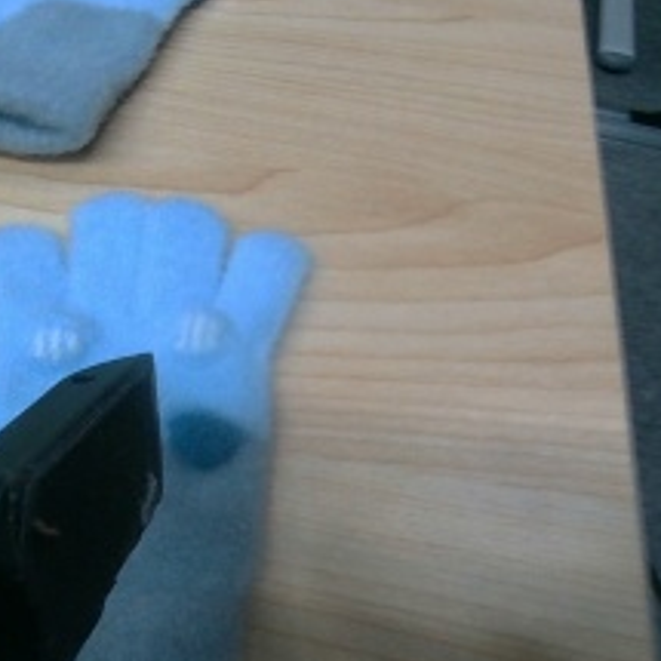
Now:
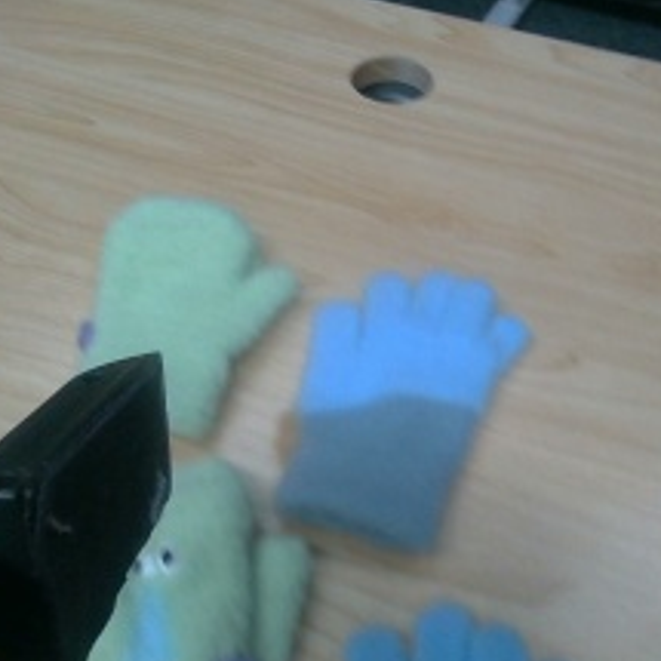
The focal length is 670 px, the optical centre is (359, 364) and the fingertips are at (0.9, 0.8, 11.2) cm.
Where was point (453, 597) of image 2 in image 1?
[123, 190]
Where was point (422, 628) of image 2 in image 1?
[80, 218]
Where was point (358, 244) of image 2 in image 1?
out of view
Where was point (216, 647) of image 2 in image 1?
out of view
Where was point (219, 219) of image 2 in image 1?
out of view
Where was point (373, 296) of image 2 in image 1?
out of view
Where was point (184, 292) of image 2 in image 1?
out of view
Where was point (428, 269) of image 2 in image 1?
out of view
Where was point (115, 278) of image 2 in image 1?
out of view
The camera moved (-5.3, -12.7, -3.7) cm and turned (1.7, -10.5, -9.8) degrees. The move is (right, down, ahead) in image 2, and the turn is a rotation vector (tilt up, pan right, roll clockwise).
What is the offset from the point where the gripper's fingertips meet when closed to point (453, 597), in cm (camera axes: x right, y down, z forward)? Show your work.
Match in image 1: (123, 190)
Lens distortion: small
Without the rotation = (123, 190) rotated by (-1.7, 10.5, 9.8) degrees = (284, 192)
Disparity in y = 192 - 597 = -405 px
Pixels from centre = 192 - 364 = -172 px
Depth = (focal length * move down - pixels from centre * move ahead) / disparity = (670 * (-12.7) - (-172) * (-3.7)) / (-405) = (-8509 - 636.4) / (-405) = -9145.4 / (-405) = 22.6 cm
Right of the camera = (x - centre x) * depth / focal length = (453 - 359) * 22.6 / 670 = 3.2 cm
Down from the camera = (y - centre y) * depth / focal length = (597 - 364) * 22.6 / 670 = 7.9 cm
Offset = (right, down, depth) - fingertips = (3.2, 7.9, 22.6) - (0.9, 0.8, 11.2) = (2.3, 7.1, 11.4) cm
Is that point where the fingertips would close? no
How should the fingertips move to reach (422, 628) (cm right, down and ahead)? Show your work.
Match in image 1: (80, 218)
Lens distortion: small
Without the rotation = (80, 218) rotated by (-1.7, 10.5, 9.8) degrees = (241, 213)
Disparity in y = 213 - 628 = -415 px
Pixels from centre = 213 - 364 = -151 px
Depth = (focal length * move down - pixels from centre * move ahead) / disparity = (670 * (-12.7) - (-151) * (-3.7)) / (-415) = (-8509 - 558.7) / (-415) = -9067.7 / (-415) = 21.8 cm
Right of the camera = (x - centre x) * depth / focal length = (422 - 359) * 21.8 / 670 = 2.0 cm
Down from the camera = (y - centre y) * depth / focal length = (628 - 364) * 21.8 / 670 = 8.6 cm
Offset = (right, down, depth) - fingertips = (2.0, 8.6, 21.8) - (0.9, 0.8, 11.2) = (1.1, 7.8, 10.6) cm
Is that point where the fingertips would close? no
